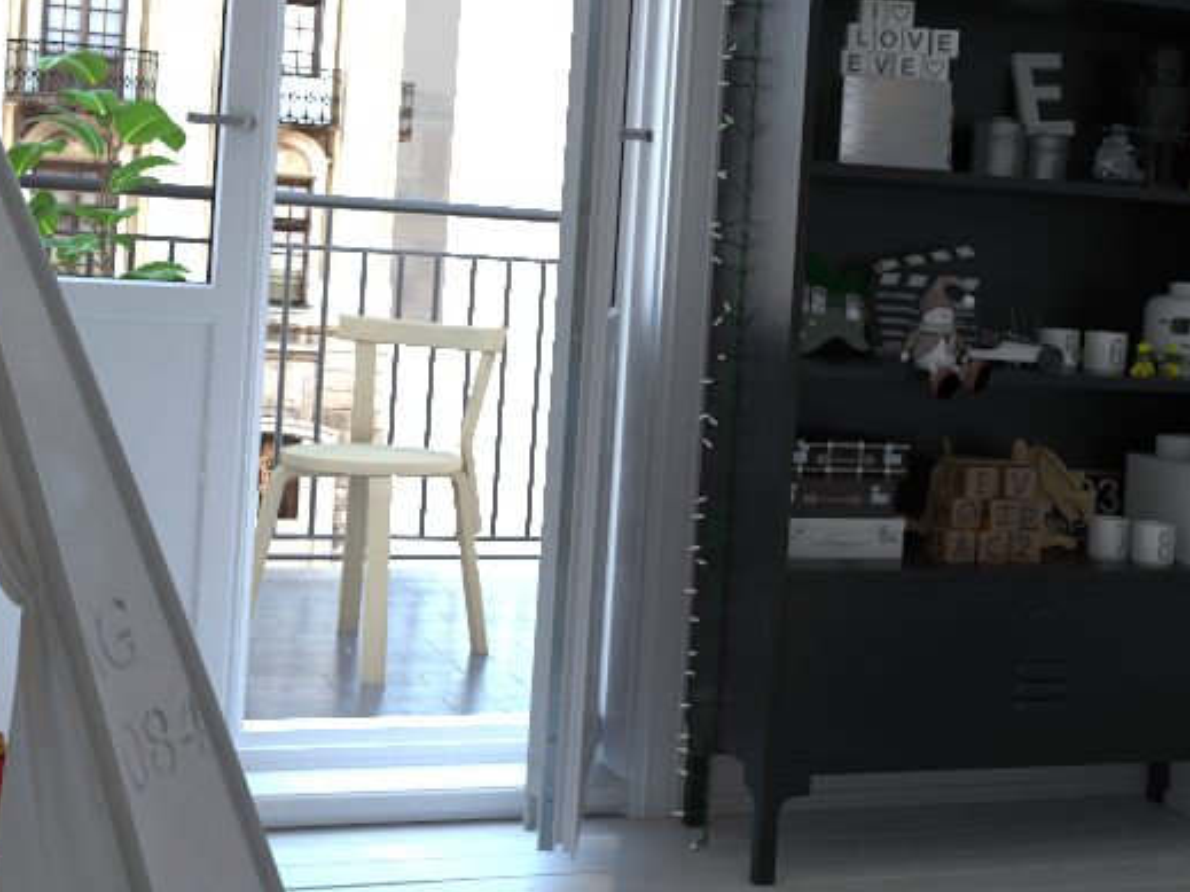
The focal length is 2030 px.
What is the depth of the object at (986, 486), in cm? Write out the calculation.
Edges: (930, 482), (1095, 510)
Actual size ~ 27.9 cm
Size in pixels = sqrt((1095 - 930)**2 + (510 - 482)**2) = 167 px
Depth = focal length * actual size / size in pixels = 2030 * 27.9 / 167 = 339.1 cm
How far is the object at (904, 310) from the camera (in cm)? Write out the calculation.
Edges: (865, 331), (980, 331)
Actual size ~ 19.1 cm
Size in pixels = 980 - 865 = 115 px
Depth = focal length * actual size / size in pixels = 2030 * 19.1 / 115 = 337.2 cm
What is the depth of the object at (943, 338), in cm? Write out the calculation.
Edges: (943, 275), (943, 400)
Actual size ~ 18.9 cm
Size in pixels = 400 - 275 = 125 px
Depth = focal length * actual size / size in pixels = 2030 * 18.9 / 125 = 306.9 cm
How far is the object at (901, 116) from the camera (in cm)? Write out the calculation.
Edges: (838, 122), (951, 122)
Actual size ~ 17.5 cm
Size in pixels = 951 - 838 = 113 px
Depth = focal length * actual size / size in pixels = 2030 * 17.5 / 113 = 314.4 cm
